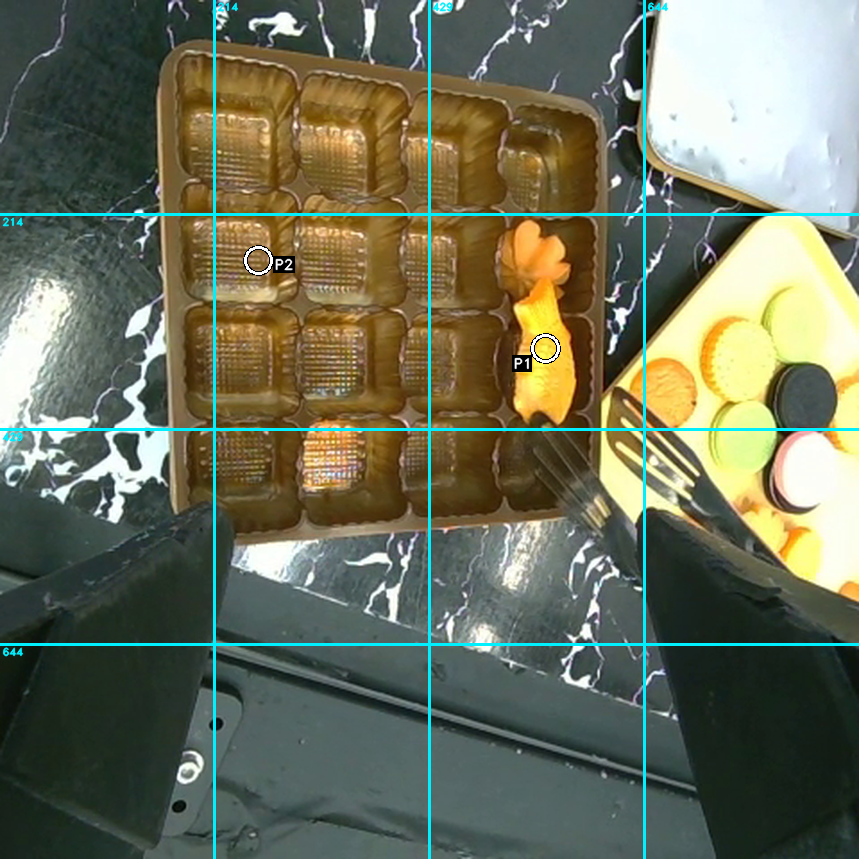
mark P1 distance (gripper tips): 16.2 cm
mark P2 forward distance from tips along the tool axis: 16.6 cm
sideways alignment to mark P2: left by 7.9 cm
